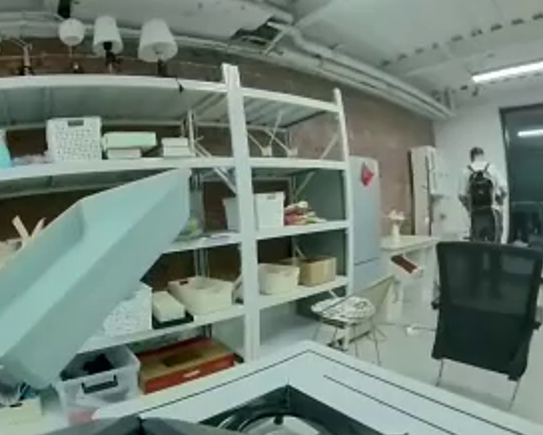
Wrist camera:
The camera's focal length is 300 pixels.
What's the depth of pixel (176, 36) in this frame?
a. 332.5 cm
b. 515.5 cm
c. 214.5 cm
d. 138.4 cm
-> c
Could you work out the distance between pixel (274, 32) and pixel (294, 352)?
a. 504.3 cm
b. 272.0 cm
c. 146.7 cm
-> b
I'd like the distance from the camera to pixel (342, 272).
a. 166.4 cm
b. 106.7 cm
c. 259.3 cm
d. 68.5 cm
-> c
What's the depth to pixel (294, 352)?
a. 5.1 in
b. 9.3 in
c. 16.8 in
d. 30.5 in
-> d
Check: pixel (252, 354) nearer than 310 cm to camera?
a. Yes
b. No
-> a
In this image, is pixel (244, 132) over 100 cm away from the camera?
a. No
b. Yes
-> b
